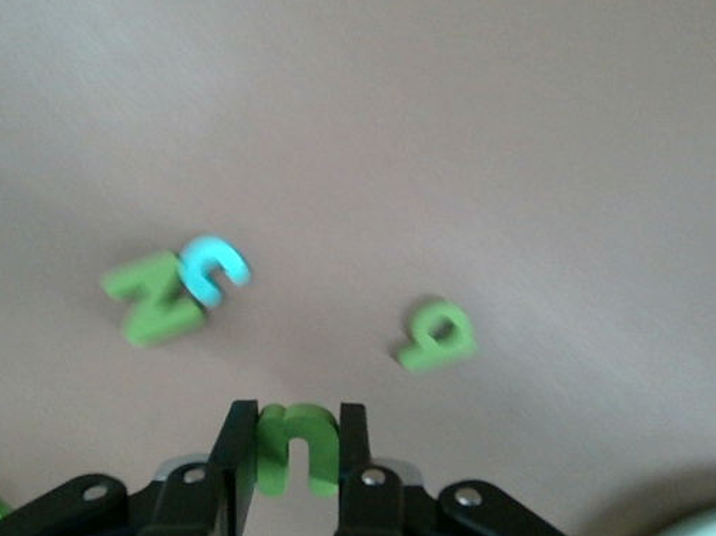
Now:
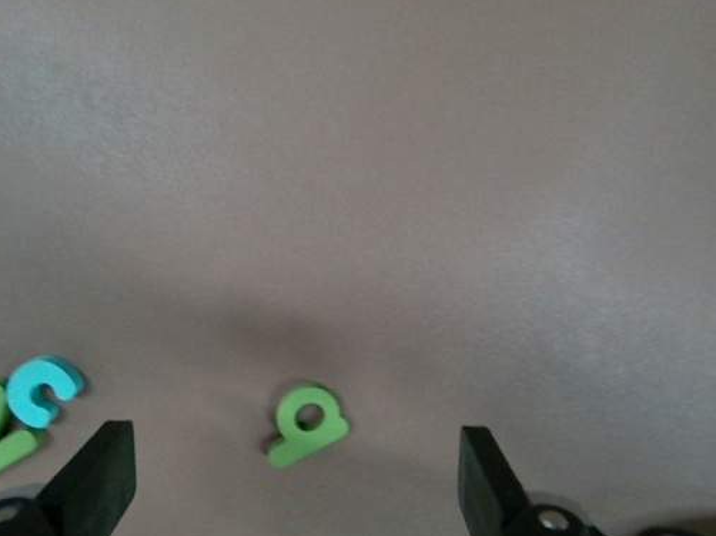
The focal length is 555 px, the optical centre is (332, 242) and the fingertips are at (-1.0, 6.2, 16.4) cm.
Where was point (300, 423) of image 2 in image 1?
[432, 335]
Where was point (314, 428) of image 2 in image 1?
[443, 342]
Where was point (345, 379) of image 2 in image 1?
[475, 305]
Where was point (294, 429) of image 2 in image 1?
[428, 340]
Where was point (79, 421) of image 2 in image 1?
[237, 306]
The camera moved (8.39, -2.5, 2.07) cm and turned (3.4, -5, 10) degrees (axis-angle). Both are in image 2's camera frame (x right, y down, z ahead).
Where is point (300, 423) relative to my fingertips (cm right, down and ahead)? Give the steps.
Match in image 1: (432, 335)
Lens distortion: small
Corrected for the turn = (432, 335) rotated by (-3.4, 5, -10) degrees = (502, 348)
Disparity in x = 502 − 300 = 202 px
Pixels from centre = 502 − 332 = 170 px
Depth = (focal length × move right − pixels from centre × move ahead) / disparity = (555 × 8.39 − 170 × 2.07) / 202 = (4656.45 − 351.9) / 202 = 4304.55 / 202 = 21.3 cm
Right of the camera = (x − centre x) × depth / focal length = (300 − 332) × 21.3 / 555 = -1.2 cm
Down from the camera = (y − centre y) × depth / focal length = (423 − 242) × 21.3 / 555 = 6.9 cm
From the fingertips = (right, down, depth) − fingertips = (-1.2, 6.9, 21.3) − (-1.0, 6.2, 16.4) = (-0.2, 0.7, 4.9) cm
Between the fingers? no
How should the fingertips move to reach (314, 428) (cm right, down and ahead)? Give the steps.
Match in image 1: (443, 342)
Lens distortion: small
Corrected for the turn = (443, 342) rotated by (-3.4, 5, -10) degrees = (515, 353)
Disparity in x = 515 − 314 = 201 px
Pixels from centre = 515 − 332 = 183 px
Depth = (focal length × move right − pixels from centre × move ahead) / disparity = (555 × 8.39 − 183 × 2.07) / 201 = (4656.45 − 378.81) / 201 = 4277.64 / 201 = 21.3 cm
Right of the camera = (x − centre x) × depth / focal length = (314 − 332) × 21.3 / 555 = -0.7 cm
Down from the camera = (y − centre y) × depth / focal length = (428 − 242) × 21.3 / 555 = 7.1 cm
From the fingertips = (right, down, depth) − fingertips = (-0.7, 7.1, 21.3) − (-1.0, 6.2, 16.4) = (0.3, 0.9, 4.9) cm
Between the fingers? no
